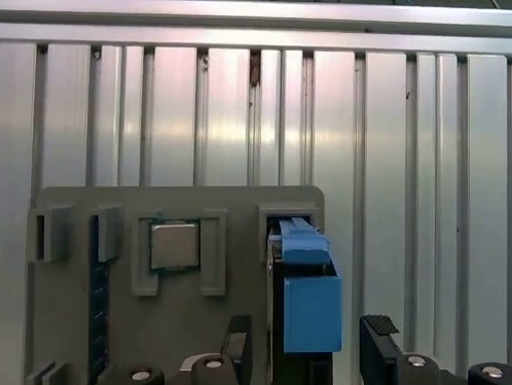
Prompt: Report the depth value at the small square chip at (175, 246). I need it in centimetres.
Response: 28.4 centimetres.

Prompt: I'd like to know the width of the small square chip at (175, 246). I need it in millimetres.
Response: 32 millimetres.

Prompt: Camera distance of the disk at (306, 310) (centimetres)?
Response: 14.4 centimetres.

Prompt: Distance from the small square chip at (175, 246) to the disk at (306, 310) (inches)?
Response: 6.4 inches.

